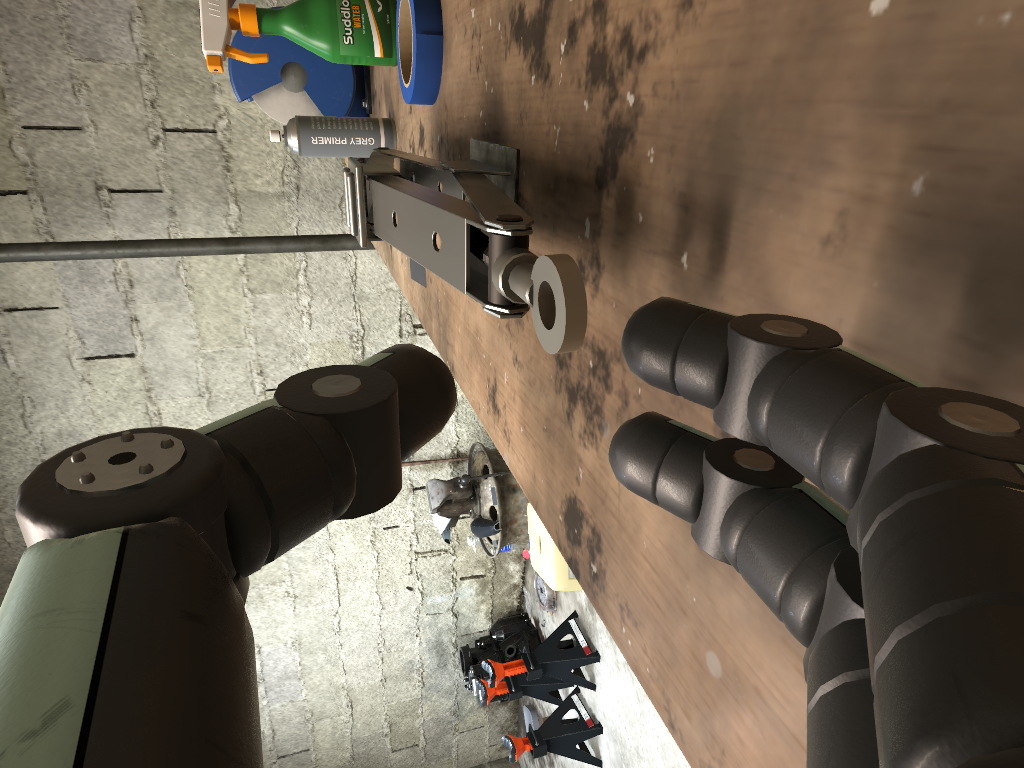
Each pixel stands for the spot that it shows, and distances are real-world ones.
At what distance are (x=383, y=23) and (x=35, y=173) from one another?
6.625 feet

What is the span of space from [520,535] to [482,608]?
3.551ft

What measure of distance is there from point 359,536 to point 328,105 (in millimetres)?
2453

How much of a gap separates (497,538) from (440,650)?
1302 mm

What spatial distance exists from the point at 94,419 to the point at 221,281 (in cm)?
76.1

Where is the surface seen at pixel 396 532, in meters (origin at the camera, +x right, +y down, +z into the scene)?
(-0.586, 0.754, 3.149)

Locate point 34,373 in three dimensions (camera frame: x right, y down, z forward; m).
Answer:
(-1.804, -0.040, 2.342)

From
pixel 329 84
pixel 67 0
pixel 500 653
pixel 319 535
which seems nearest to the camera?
pixel 329 84

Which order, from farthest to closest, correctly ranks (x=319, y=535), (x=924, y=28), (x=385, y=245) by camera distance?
(x=319, y=535) > (x=385, y=245) > (x=924, y=28)

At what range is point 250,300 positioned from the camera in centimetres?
248.2

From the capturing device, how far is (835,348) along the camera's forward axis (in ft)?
0.367

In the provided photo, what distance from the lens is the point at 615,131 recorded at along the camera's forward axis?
11.09 inches

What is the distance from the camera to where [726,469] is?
5.20 inches

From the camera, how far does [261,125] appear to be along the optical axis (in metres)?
2.259

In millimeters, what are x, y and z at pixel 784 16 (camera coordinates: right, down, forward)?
(80, -107, 181)

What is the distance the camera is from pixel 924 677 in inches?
2.10

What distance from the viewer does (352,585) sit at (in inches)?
125.55

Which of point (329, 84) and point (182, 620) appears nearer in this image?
point (182, 620)

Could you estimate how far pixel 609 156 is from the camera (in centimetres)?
28.9

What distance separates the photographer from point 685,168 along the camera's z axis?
0.234 meters

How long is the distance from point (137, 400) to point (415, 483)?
125.2cm

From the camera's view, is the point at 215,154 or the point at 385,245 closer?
the point at 385,245

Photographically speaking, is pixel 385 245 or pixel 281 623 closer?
pixel 385 245
